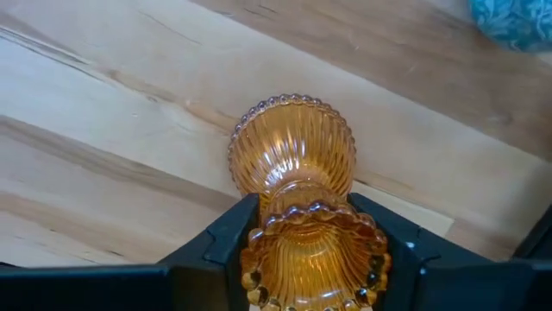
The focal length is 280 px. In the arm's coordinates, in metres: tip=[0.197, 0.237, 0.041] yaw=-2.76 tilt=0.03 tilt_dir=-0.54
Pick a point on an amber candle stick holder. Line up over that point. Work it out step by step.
Amber candle stick holder: at (293, 151)
Where the gripper would land: (307, 204)
Gap right in the picture ≈ -0.006 m
Gap up in the picture ≈ 0.015 m
Picture right, in the arm's axes = (cos(yaw), sin(yaw)) = (cos(-2.76), sin(-2.76)) = (-0.928, -0.372)
Picture up, in the arm's axes = (-sin(yaw), cos(yaw)) = (0.372, -0.928)
Move = gap right × picture right + gap up × picture up = -0.006 × (-0.928, -0.372) + 0.015 × (0.372, -0.928) = (0.011, -0.012) m
New position = tip + move = (0.197, 0.237) + (0.011, -0.012) = (0.208, 0.225) m
Length of the move = √(0.011² + (-0.012)²) = 0.016 m
Lined up to begin with (within 0.02 m)? 0.016 < 0.02, so yes
